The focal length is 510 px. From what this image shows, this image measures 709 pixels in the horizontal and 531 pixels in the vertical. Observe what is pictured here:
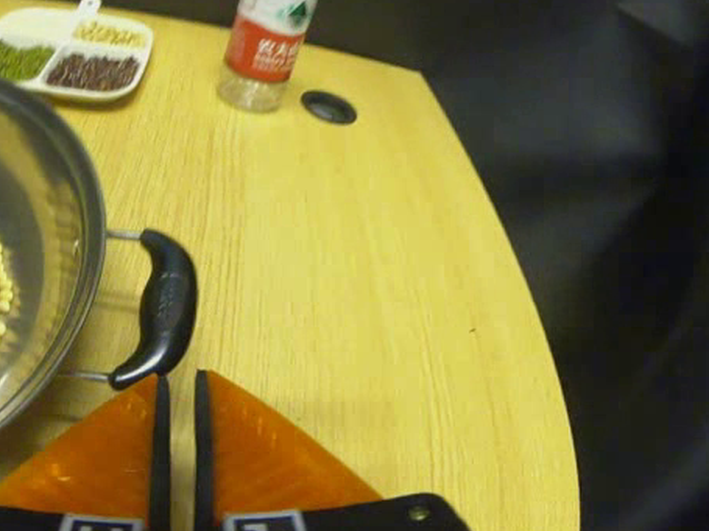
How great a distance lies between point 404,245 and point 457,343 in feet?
0.28

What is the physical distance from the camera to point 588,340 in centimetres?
55.8

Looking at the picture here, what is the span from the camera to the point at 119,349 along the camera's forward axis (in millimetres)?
217

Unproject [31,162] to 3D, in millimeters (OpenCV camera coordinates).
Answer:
(-145, -51, 189)

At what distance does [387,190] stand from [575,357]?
14.84 inches

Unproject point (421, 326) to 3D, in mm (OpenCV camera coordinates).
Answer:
(42, 41, 300)

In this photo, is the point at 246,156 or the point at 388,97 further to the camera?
the point at 388,97

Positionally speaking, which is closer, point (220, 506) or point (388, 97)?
point (220, 506)

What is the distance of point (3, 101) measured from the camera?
0.18m

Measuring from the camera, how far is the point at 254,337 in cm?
25.2

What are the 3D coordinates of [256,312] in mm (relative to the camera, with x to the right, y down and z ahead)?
(-51, 28, 262)

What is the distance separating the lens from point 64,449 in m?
0.10

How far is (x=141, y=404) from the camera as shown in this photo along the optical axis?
0.400 feet

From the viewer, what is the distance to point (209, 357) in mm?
235

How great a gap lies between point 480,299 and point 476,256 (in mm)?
44

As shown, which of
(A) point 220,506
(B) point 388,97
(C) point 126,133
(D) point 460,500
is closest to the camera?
(A) point 220,506

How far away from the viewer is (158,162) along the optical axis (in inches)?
12.17

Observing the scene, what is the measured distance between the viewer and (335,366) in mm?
259

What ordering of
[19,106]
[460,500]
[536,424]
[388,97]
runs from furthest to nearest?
[388,97]
[536,424]
[460,500]
[19,106]

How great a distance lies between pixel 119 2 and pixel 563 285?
0.65m

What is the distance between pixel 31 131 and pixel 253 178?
0.17 metres

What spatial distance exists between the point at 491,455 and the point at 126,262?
0.24m

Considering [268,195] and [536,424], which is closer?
[536,424]
